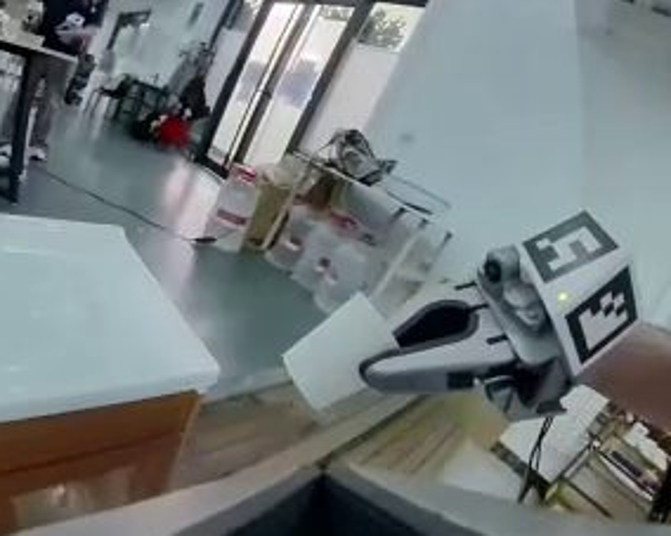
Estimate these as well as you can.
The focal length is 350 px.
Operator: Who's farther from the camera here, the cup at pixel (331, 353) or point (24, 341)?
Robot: point (24, 341)
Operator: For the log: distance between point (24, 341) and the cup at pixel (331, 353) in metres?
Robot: 0.35
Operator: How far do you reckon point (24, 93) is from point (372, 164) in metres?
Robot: 1.86
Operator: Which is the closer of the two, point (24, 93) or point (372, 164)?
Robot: point (24, 93)
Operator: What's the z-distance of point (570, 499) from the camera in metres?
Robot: 1.83
